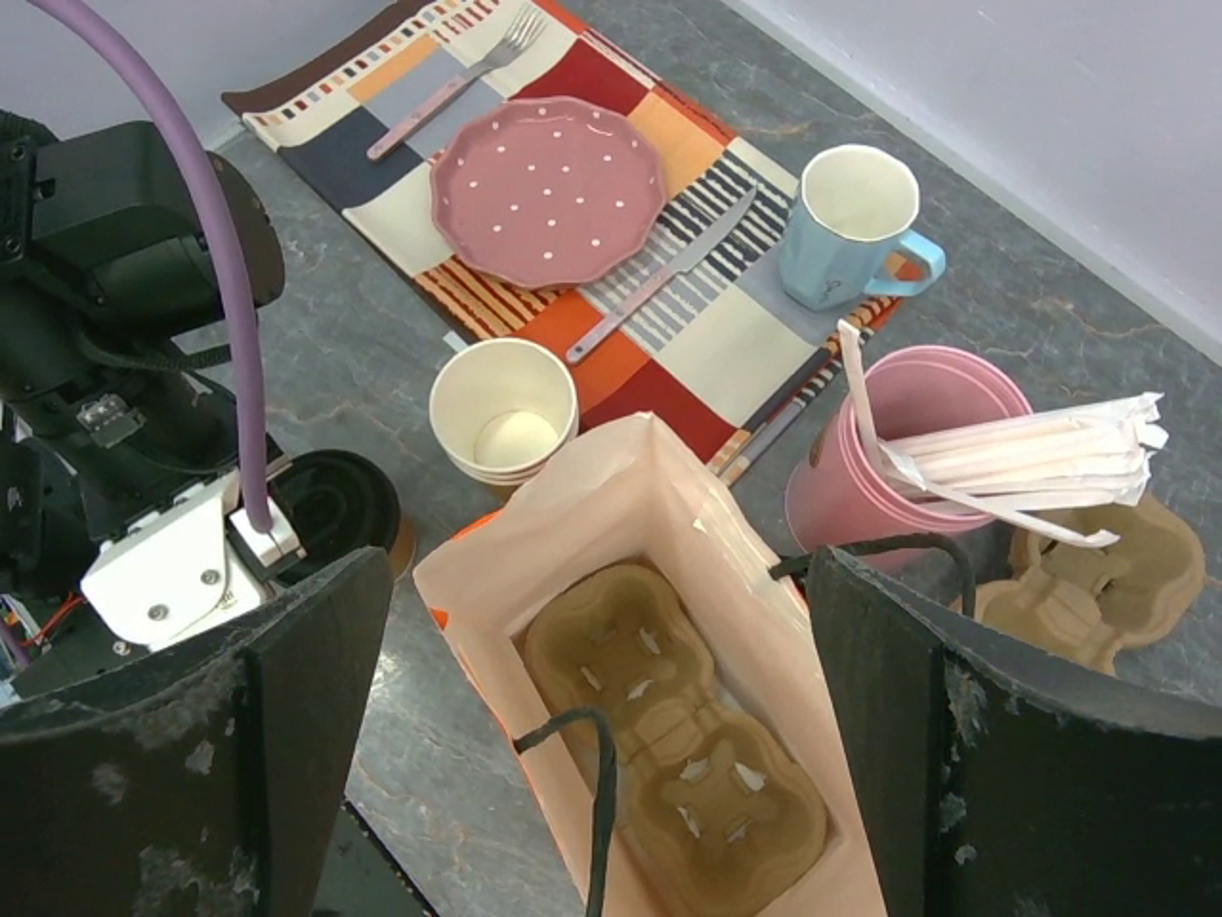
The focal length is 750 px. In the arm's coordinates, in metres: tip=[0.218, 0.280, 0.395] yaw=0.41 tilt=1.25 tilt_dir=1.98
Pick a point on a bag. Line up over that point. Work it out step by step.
Bag: at (625, 491)
Spot straight below the gripper: (599, 703)
Offset right in the image ≈ 0.011 m
Offset up in the image ≈ 0.079 m
Image right, in the arm's axes = (cos(yaw), sin(yaw)) = (cos(0.41), sin(0.41)) = (0.917, 0.399)
Image up, in the arm's axes = (-sin(yaw), cos(yaw)) = (-0.399, 0.917)
Move = offset right · image right + offset up · image up = 0.011 · (0.917, 0.399) + 0.079 · (-0.399, 0.917) = (-0.021, 0.077) m
Target = tip + move = (0.218, 0.280) + (-0.021, 0.077) = (0.197, 0.357) m
Distance to move = √((-0.021)² + 0.077²) = 0.080 m
Lined up to begin with (within 0.02 m)? 0.080 ≥ 0.02, so no
